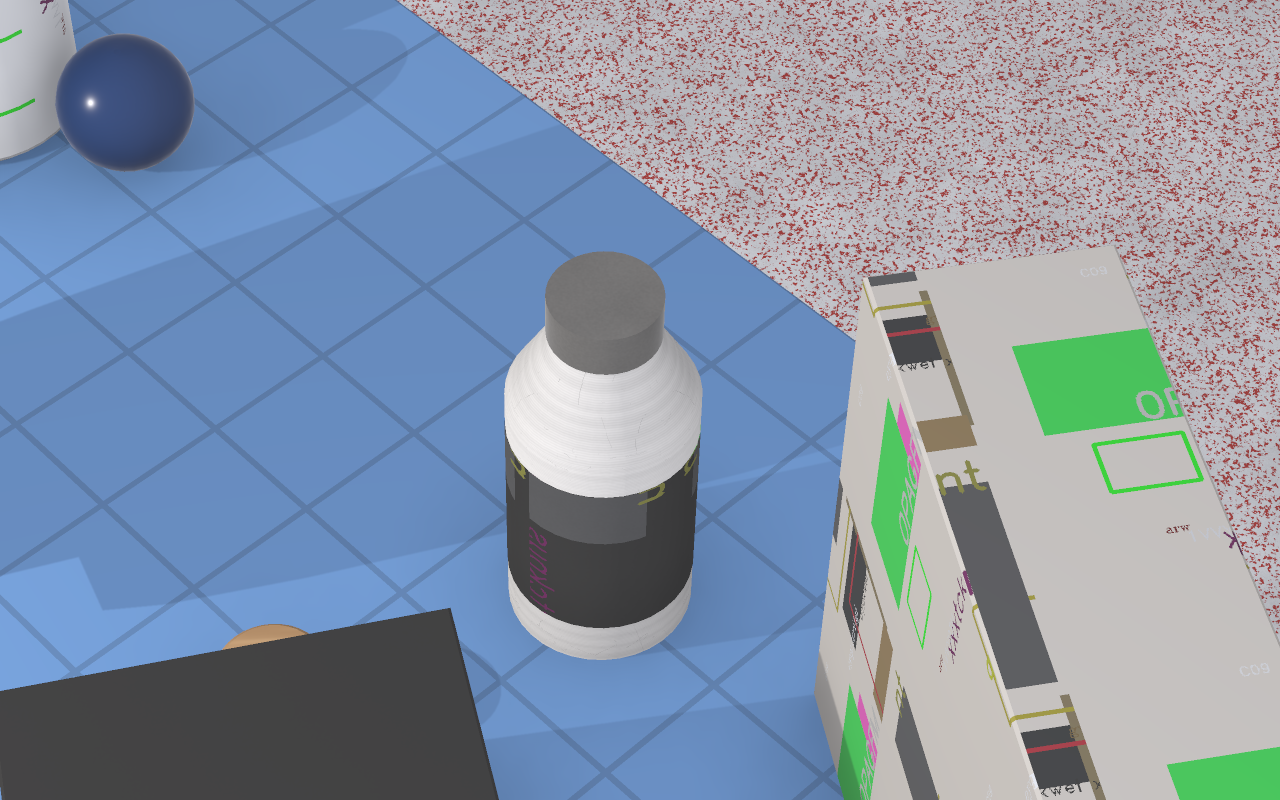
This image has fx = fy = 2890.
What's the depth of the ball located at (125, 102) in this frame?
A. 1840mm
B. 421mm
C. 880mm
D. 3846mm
C
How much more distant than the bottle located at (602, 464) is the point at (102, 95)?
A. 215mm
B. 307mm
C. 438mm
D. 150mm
D
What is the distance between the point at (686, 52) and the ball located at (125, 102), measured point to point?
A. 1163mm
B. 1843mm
A
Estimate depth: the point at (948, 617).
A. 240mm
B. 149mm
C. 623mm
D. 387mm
C
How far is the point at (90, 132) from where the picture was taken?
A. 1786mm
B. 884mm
B
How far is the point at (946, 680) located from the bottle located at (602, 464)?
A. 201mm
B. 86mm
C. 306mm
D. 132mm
D
